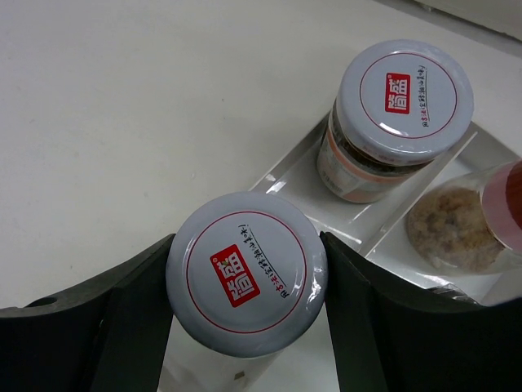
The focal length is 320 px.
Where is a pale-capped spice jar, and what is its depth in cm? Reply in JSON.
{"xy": [247, 273], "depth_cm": 10.9}
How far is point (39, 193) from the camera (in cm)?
24.3
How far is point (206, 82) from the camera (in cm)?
26.1
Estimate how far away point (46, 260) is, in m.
0.23
